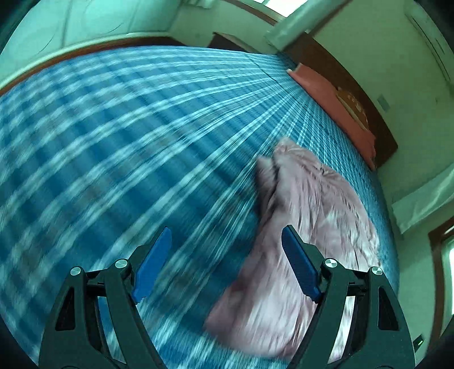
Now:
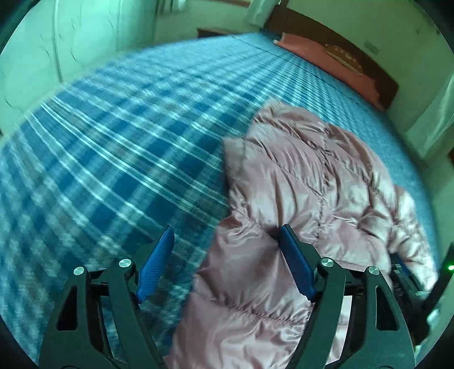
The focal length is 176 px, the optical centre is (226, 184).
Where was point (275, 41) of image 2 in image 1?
[289, 70]
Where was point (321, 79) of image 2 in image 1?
[324, 129]
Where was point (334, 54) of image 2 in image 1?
[345, 101]
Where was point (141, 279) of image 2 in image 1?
on the gripper
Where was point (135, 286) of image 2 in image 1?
on the gripper
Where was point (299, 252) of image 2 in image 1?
on the gripper
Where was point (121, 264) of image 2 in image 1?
on the gripper
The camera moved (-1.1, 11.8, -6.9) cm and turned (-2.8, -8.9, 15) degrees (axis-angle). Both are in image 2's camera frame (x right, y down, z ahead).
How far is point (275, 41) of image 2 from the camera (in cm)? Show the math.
Same point in image 1: (289, 70)
Lens distortion: too large to triangulate
Estimated depth ≈ 91.4 cm
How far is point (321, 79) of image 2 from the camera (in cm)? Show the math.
Same point in image 1: (324, 129)
Lens distortion: too large to triangulate
Estimated depth ≈ 62.7 cm
